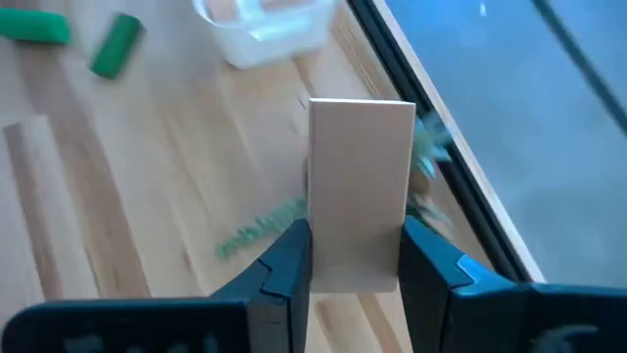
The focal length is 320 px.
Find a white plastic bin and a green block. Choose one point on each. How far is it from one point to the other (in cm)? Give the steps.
White plastic bin: pixel (265, 37), depth ≈ 32.1 cm
Green block: pixel (112, 58), depth ≈ 34.4 cm
Difference in the image plane ≈ 17.2 cm
Depth difference = 34.4 - 32.1 = 2.3 cm
Total distance = √(difference in the image plane² + depth difference²) = √(17.2² + 2.3²) = 17.4 cm
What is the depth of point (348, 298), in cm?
31.7
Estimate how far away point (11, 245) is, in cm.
30.2
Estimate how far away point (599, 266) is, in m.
1.25
